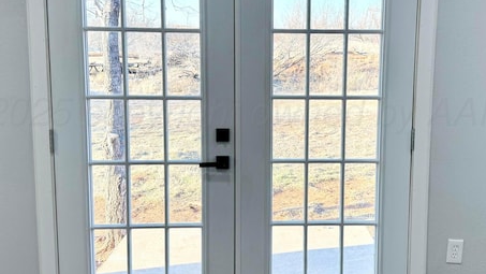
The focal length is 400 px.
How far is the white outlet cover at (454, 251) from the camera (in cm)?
203.5
